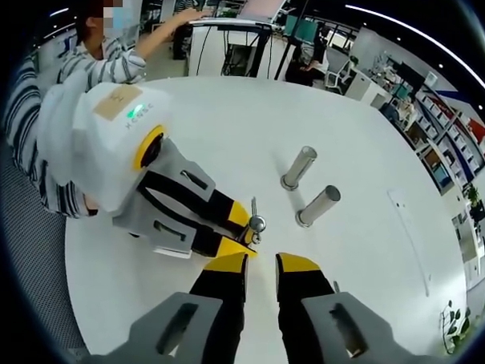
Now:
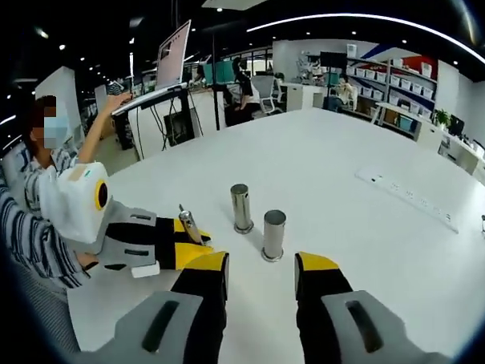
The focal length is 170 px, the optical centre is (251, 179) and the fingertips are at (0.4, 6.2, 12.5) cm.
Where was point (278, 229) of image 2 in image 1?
[329, 204]
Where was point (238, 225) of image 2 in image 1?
[285, 180]
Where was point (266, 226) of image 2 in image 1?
[321, 197]
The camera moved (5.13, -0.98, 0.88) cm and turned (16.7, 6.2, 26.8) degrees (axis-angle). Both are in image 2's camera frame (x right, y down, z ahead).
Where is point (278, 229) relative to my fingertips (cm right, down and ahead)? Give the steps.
Match in image 1: (329, 204)
Lens distortion: too large to triangulate
Depth by eye ≈ 14.7 cm
Right of the camera ≈ 2.4 cm
Down from the camera ≈ 4.5 cm
Offset = (right, down, depth) - fingertips = (2.4, 4.5, 14.7) - (0.4, 6.2, 12.5) = (2.0, -1.7, 2.2) cm
If I closed now, would that point be between the fingertips? no
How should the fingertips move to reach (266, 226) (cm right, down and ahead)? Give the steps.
Match in image 1: (321, 197)
Lens distortion: too large to triangulate
Depth by eye ≈ 15.0 cm
Right of the camera ≈ 1.4 cm
Down from the camera ≈ 4.3 cm
Offset = (right, down, depth) - fingertips = (1.4, 4.3, 15.0) - (0.4, 6.2, 12.5) = (1.0, -1.9, 2.5) cm
If I closed now, would that point be between the fingertips? no
